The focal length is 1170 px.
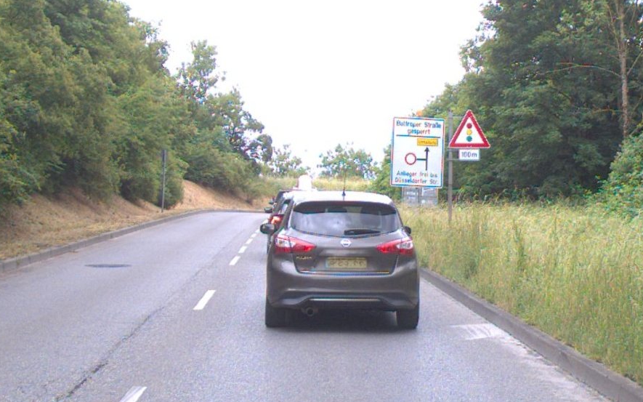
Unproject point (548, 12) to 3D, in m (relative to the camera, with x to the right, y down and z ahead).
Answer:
(8.30, -6.59, 42.46)

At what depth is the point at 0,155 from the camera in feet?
80.5

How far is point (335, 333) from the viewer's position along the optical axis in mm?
13182

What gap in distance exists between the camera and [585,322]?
10.9 metres

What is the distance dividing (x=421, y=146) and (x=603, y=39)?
37.6 ft

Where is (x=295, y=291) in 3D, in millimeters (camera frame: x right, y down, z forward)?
(-275, 940, 12856)

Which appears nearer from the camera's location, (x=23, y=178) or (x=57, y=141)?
(x=23, y=178)

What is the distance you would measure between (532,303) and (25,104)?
52.9ft

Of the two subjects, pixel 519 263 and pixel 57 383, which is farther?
pixel 519 263

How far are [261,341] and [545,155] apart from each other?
101ft

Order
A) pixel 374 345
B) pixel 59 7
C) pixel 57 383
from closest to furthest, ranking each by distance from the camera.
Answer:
pixel 57 383 < pixel 374 345 < pixel 59 7

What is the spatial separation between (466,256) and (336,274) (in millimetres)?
5815

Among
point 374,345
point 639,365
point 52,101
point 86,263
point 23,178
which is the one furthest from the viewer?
point 52,101

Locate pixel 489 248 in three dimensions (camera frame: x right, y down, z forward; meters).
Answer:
(2.46, 0.66, 17.07)

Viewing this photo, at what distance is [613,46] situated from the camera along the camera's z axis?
1664 inches

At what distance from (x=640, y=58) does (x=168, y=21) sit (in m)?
20.5

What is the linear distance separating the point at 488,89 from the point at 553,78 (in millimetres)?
2609

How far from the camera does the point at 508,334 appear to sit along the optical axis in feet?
42.6

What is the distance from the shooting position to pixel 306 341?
12.3m

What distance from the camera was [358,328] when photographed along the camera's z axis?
44.1 ft

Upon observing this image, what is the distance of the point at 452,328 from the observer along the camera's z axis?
44.7 feet

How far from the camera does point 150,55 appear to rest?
168 feet

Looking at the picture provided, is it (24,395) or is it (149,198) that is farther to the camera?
(149,198)
